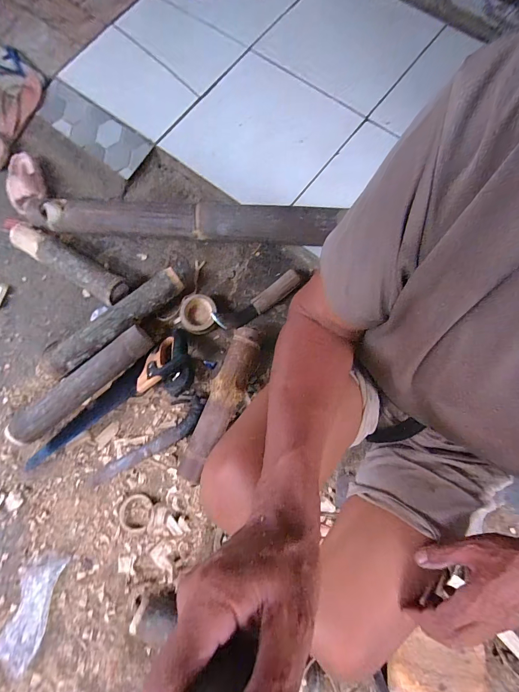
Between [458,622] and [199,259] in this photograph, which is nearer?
[458,622]

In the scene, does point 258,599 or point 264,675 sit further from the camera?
point 258,599

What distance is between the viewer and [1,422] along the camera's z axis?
29.53 inches

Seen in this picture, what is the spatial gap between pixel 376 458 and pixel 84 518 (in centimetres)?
64.5

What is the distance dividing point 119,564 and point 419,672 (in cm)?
61.5

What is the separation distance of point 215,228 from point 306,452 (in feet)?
1.96

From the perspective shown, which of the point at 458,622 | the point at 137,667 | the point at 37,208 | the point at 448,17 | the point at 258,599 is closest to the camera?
the point at 258,599

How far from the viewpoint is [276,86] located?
3.003 ft

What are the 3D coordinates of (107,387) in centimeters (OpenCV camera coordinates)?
(-36.7, 10.1, 76.6)

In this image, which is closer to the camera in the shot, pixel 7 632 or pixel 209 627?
pixel 209 627

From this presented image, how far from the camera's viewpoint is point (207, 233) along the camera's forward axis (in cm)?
73.3

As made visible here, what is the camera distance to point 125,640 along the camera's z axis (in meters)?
0.65

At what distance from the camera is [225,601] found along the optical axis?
16.5cm

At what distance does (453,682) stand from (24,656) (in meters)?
0.83

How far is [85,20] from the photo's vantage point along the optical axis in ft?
3.23

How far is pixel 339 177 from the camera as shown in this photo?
30.68 inches

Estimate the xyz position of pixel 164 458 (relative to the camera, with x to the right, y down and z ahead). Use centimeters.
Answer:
(-21.6, 25.7, 72.6)

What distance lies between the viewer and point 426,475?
447 mm

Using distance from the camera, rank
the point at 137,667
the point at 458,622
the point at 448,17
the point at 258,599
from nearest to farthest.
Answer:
1. the point at 258,599
2. the point at 458,622
3. the point at 137,667
4. the point at 448,17

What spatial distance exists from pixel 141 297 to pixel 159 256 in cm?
16.4

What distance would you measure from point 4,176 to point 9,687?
115.4cm

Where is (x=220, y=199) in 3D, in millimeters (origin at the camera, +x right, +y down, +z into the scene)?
(-97, -365, 789)

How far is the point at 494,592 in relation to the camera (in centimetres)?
32.6
